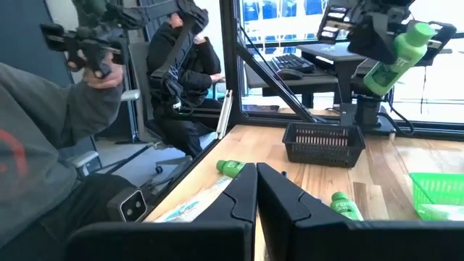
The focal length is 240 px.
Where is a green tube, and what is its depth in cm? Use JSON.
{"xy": [344, 206], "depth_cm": 32.9}
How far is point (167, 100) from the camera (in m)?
0.80
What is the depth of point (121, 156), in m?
2.31
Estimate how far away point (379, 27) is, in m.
0.33
